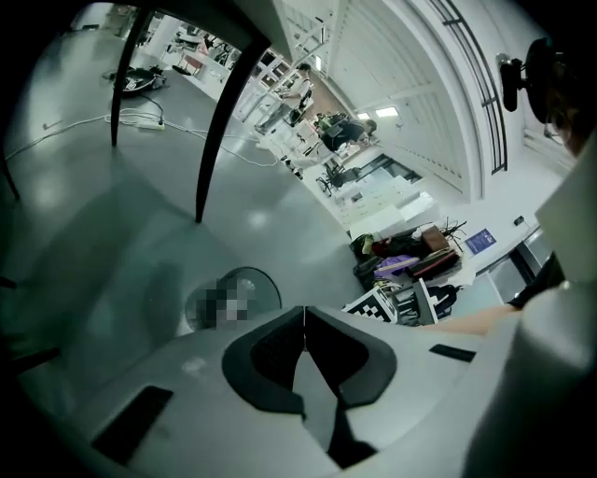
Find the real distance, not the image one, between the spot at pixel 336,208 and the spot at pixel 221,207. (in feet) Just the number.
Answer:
11.6
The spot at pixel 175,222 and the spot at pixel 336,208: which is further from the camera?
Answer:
spot at pixel 336,208
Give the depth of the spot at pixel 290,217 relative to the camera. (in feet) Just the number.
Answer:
4.2
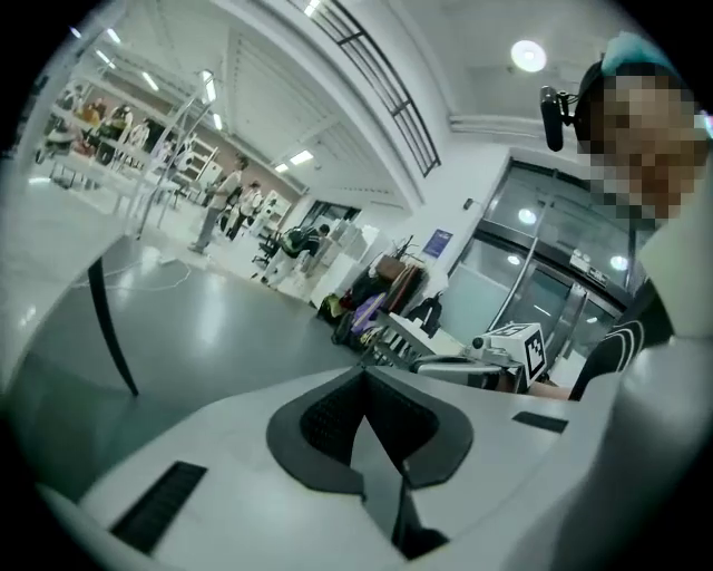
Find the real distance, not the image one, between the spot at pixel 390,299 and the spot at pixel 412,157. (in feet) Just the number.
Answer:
6.9
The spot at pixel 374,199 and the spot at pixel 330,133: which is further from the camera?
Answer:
spot at pixel 374,199
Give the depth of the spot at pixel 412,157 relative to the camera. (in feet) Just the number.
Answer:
6.9
